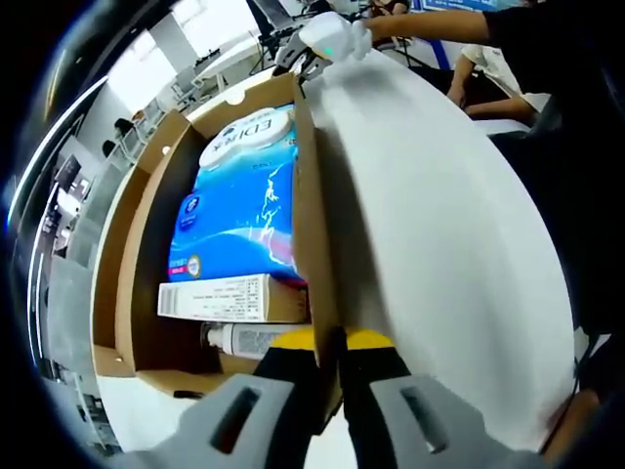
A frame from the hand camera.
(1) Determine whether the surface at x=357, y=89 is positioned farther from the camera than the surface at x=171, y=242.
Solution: Yes
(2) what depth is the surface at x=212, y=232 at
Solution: Approximately 147 millimeters
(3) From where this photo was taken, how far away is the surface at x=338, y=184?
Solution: Approximately 209 millimeters
